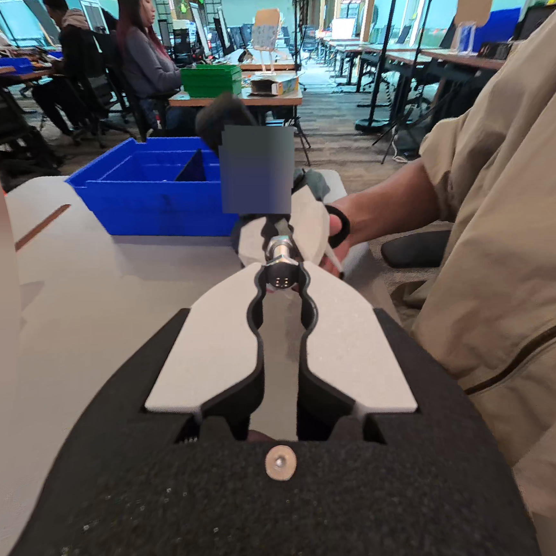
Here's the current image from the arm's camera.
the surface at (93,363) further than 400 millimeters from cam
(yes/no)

No.

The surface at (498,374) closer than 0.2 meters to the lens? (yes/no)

No.

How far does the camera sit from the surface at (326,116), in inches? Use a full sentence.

Measured from the camera, the surface at (326,116) is 156.9 inches away.

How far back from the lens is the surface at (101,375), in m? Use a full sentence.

The camera sees the surface at (101,375) at a depth of 0.272 meters.

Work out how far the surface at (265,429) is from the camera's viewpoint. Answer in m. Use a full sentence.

In this image, the depth of the surface at (265,429) is roughly 0.228 meters.

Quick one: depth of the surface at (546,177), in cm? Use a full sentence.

From the lens, the surface at (546,177) is about 21.5 centimeters away.

